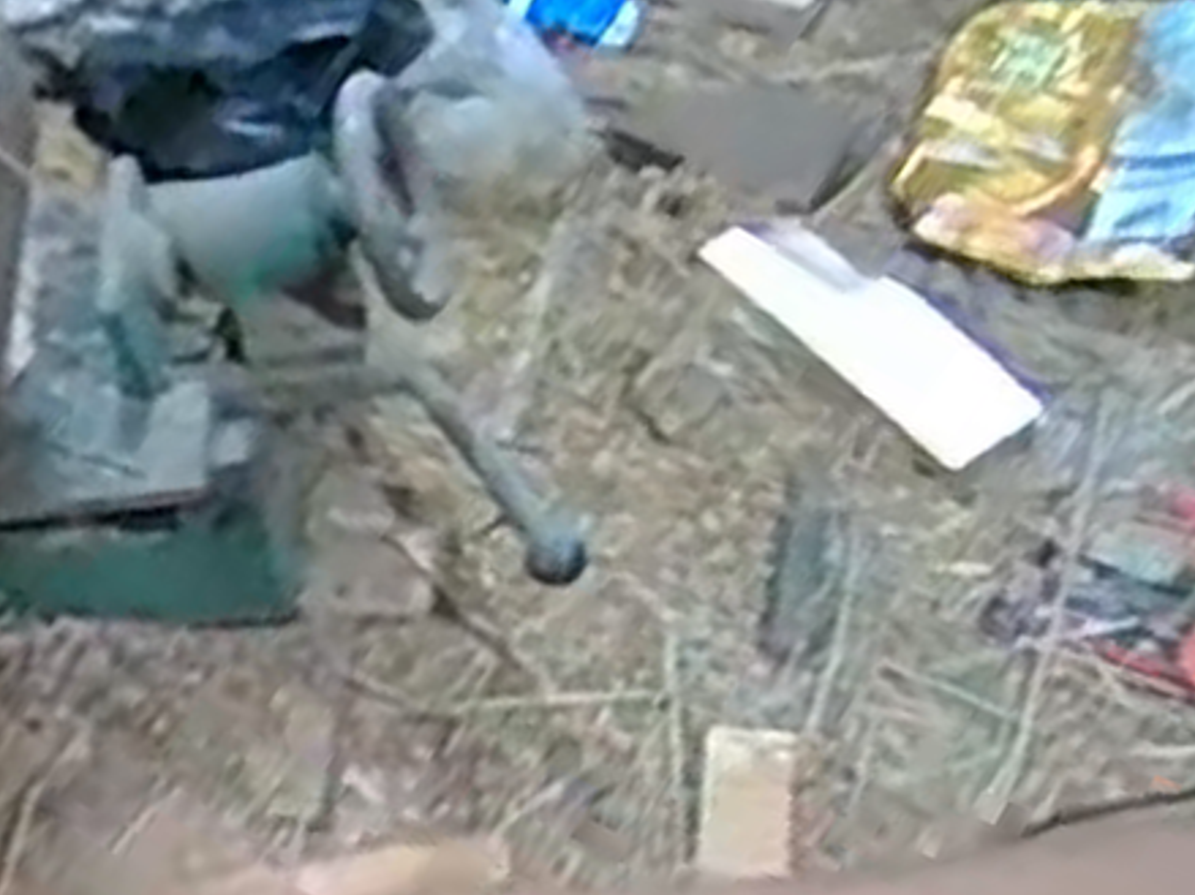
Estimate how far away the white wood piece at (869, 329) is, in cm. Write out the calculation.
Opposite edges: (734, 226), (995, 449)
Actual span: about 20.7 cm
Apparent span = sqrt((995 - 734)^2 + (449 - 226)^2) = 343 px
Focal length: about 2130 px
Distance = focal length * actual span / apparent span = 2130 * 20.7 / 343 = 128.5 cm
